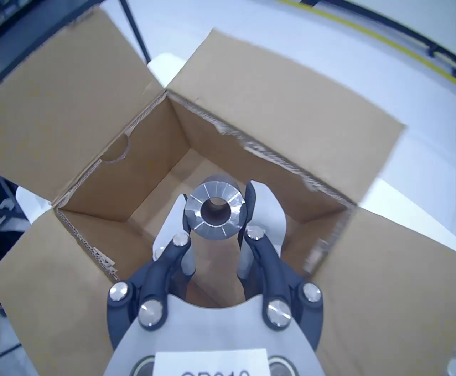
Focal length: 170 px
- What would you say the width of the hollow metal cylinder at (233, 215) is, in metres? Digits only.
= 0.036
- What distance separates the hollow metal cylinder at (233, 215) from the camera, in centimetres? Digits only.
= 10.2
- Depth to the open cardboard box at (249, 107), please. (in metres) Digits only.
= 0.227
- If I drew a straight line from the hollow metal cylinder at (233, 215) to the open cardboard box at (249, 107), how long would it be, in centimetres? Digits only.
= 17.8
